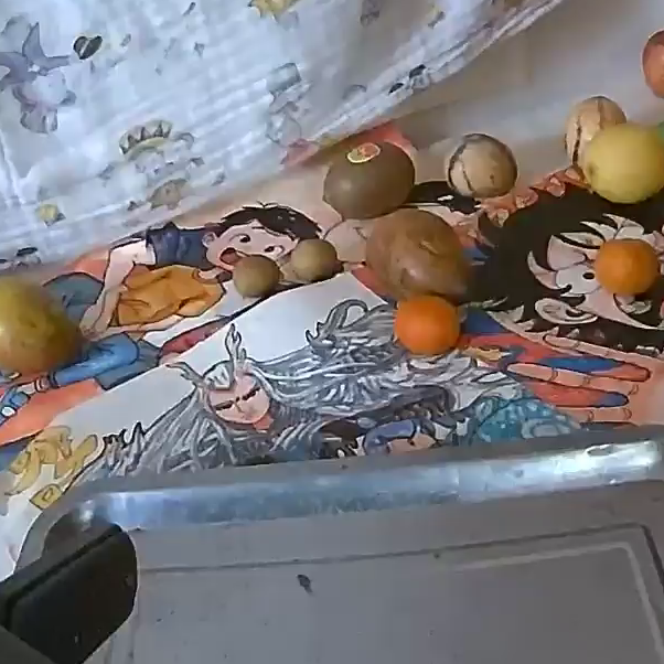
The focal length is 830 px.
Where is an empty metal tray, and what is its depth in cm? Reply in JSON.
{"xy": [393, 632], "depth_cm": 29.8}
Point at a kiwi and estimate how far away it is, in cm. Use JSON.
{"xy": [368, 178], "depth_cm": 54.7}
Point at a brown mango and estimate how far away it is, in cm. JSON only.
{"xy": [416, 255], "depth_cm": 44.7}
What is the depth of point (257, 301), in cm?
50.5
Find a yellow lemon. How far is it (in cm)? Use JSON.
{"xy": [628, 162], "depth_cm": 52.4}
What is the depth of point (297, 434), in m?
0.40
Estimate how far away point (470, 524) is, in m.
0.33
